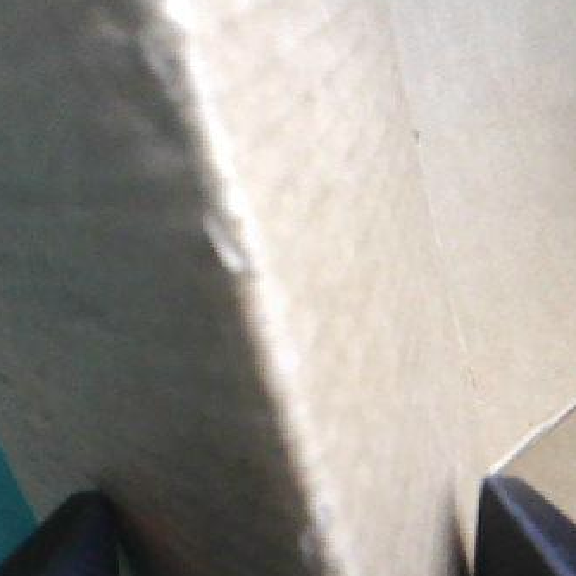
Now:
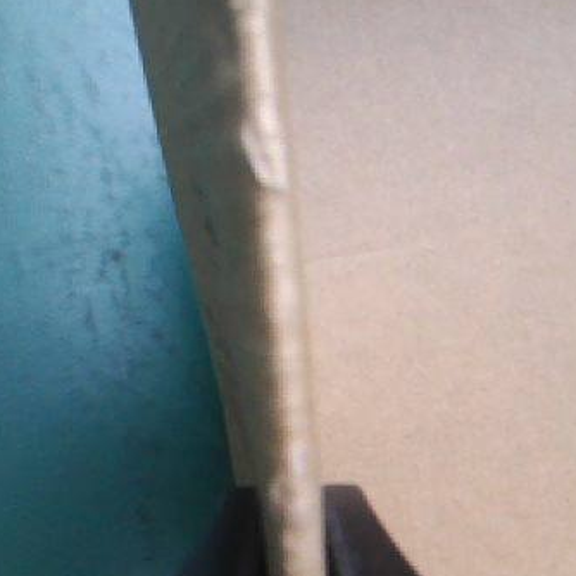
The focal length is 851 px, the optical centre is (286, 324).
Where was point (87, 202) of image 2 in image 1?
hidden
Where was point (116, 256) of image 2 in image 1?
hidden
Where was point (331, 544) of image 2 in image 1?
on the gripper
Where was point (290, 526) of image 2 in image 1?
moved
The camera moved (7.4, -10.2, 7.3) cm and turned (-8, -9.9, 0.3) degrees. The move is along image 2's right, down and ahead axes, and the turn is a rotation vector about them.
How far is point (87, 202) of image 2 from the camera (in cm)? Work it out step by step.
In image 1: hidden, so can't triangulate
Depth by eye ≈ 24.3 cm
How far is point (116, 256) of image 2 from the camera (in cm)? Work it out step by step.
In image 1: hidden, so can't triangulate
Depth by eye ≈ 24.3 cm
